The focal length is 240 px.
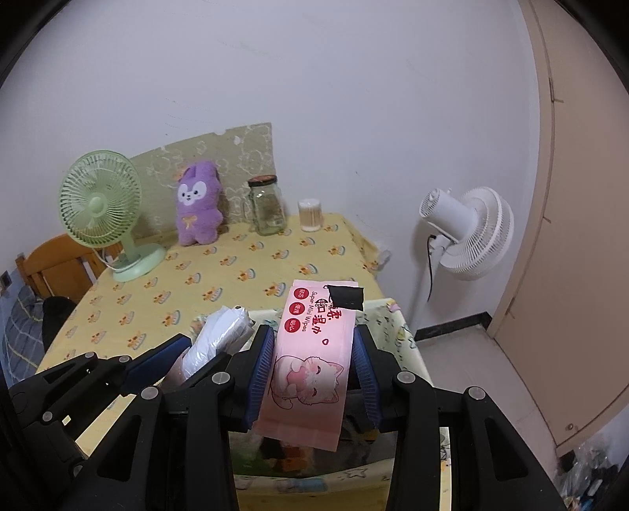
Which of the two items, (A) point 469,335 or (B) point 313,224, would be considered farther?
(A) point 469,335

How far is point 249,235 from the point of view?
60.8 cm

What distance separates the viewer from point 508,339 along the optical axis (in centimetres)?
91.9

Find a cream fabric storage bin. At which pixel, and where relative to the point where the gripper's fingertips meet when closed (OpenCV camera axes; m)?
(405, 342), offset (0.074, 0.022, 0.052)

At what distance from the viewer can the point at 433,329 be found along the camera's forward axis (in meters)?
1.107

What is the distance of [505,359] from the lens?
92.1 cm

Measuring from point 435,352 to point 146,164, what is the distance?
142.7 cm

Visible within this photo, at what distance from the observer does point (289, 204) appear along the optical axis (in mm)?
682

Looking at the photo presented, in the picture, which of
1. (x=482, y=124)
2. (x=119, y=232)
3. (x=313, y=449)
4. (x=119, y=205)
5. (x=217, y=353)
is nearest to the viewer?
(x=217, y=353)

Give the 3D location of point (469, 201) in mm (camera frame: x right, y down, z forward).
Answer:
(466, -205, 589)

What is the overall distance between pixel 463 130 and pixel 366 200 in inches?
16.86

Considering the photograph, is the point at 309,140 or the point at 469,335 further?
the point at 469,335

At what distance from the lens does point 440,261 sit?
0.655 metres

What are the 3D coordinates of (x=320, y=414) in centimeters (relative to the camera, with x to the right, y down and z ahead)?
(0.3, 6.4, 9.5)

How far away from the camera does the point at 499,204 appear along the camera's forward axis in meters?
0.477

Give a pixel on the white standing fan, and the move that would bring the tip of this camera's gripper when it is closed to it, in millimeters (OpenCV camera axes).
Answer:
[468, 232], offset (425, -141, 430)

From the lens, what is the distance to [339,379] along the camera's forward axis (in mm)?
103

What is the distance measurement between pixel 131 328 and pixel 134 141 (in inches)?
21.69

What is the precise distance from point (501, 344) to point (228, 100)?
158.4 centimetres
